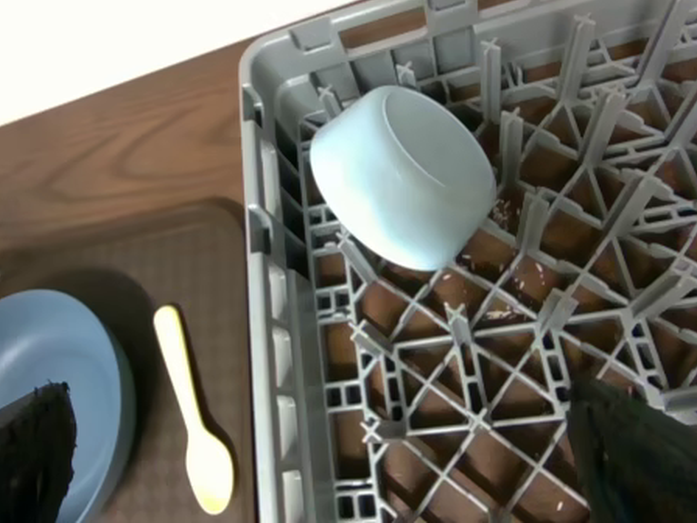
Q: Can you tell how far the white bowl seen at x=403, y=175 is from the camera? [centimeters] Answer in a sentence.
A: The estimated depth of the white bowl seen at x=403, y=175 from the camera is 28.2 centimeters.
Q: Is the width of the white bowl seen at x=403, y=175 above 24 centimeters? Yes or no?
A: No
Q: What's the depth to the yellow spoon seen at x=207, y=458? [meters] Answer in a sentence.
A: Seen from the camera, the yellow spoon seen at x=207, y=458 lies at a depth of 0.356 meters.
